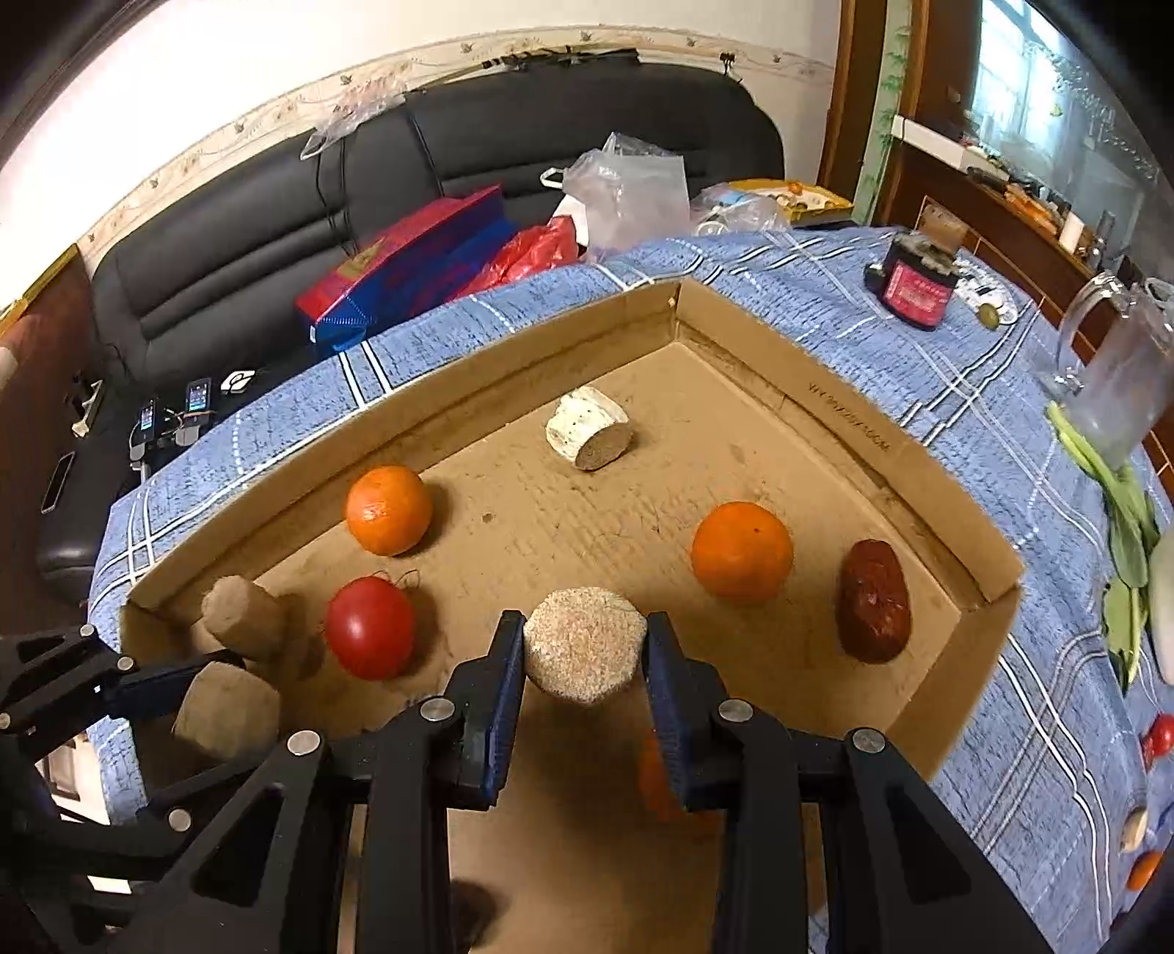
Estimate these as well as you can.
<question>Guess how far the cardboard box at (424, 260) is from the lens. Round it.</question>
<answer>21 in</answer>
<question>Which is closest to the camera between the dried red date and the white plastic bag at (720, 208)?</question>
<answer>The dried red date</answer>
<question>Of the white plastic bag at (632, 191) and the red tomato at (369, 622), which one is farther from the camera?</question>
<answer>The white plastic bag</answer>
